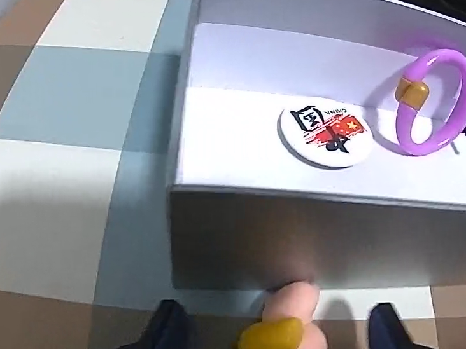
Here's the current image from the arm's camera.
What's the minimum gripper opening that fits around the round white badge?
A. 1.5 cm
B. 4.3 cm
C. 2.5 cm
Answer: B.
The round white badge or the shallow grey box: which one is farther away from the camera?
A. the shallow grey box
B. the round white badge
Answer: B.
